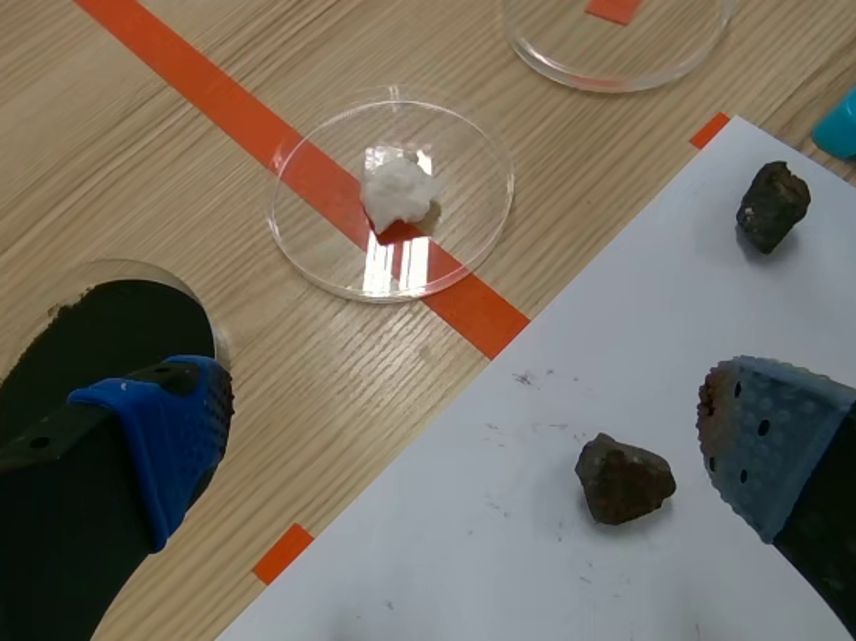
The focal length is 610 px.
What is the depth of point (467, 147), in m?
0.23
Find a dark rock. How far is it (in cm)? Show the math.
Pixel: (626, 478)
Edges: (584, 488), (663, 459)
Span in pixels = √((663 − 584)² + (488 − 459)²) = 84 px
True span ≈ 2.4 cm
Depth = focal length × true span ÷ span in pixels = 610 × 2.4 ÷ 84 = 17.4 cm
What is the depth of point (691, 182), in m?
0.22
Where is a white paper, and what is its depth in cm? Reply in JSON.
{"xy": [491, 618], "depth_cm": 17.6}
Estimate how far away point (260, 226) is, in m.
0.23
